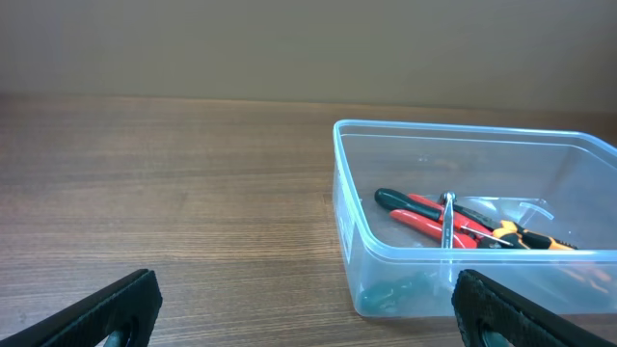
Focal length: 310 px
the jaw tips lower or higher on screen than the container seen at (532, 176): lower
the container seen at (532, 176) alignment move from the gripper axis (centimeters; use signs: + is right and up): 28.2, -10.3
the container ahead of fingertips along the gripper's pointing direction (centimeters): 28.0
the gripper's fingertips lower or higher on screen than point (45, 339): higher
